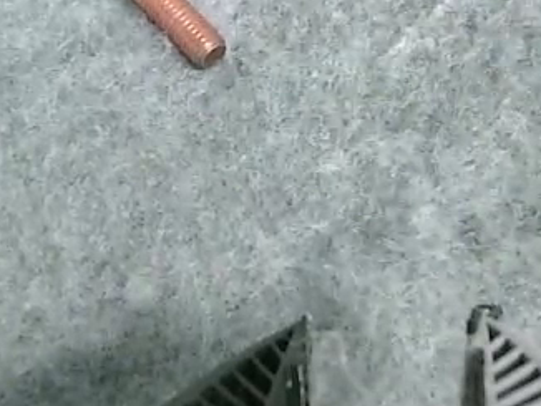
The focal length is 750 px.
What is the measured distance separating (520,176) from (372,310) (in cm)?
4.6

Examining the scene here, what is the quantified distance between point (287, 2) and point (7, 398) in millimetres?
114

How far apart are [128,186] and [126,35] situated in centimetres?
4.1

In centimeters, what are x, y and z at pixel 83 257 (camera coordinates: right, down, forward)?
(-4.3, 1.3, 17.9)

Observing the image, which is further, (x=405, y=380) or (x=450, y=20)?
(x=450, y=20)

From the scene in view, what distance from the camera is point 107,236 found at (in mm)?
180

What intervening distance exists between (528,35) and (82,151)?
0.366 feet

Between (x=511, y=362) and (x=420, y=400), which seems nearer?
(x=511, y=362)

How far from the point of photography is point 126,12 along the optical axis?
198mm

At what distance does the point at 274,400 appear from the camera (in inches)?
4.42

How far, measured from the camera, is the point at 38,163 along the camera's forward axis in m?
0.19

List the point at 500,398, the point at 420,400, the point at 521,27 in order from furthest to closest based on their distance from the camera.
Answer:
1. the point at 521,27
2. the point at 420,400
3. the point at 500,398

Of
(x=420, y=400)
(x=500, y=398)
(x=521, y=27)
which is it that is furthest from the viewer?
(x=521, y=27)

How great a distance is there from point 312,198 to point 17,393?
3.08 inches

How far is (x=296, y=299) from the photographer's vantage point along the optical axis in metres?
0.17

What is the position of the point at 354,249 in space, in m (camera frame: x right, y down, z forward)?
(0.019, 0.011, 0.168)

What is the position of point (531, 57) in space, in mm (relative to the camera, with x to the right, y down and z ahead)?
(62, -35, 175)

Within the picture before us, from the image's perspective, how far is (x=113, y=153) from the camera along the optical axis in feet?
0.61

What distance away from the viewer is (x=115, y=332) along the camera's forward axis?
172 mm

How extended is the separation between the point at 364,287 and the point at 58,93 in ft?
0.30

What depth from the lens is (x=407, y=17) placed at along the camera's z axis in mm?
184

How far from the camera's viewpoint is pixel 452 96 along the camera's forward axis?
0.576 ft
